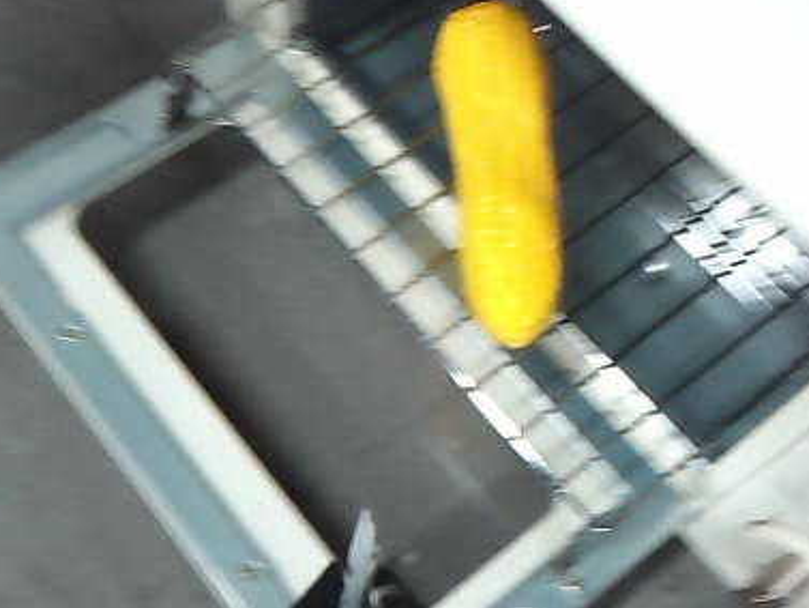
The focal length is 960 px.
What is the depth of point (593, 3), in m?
0.248
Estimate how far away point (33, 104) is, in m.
0.466
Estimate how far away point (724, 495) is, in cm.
33.7
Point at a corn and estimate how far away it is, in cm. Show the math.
Location: (498, 166)
Endpoints: (481, 3), (527, 345)
Size in pixels = √((527 − 481)² + (345 − 3)²) = 345 px
Actual size ≈ 12.8 cm
Depth = focal length × actual size ÷ size in pixels = 960 × 12.8 ÷ 345 = 35.6 cm
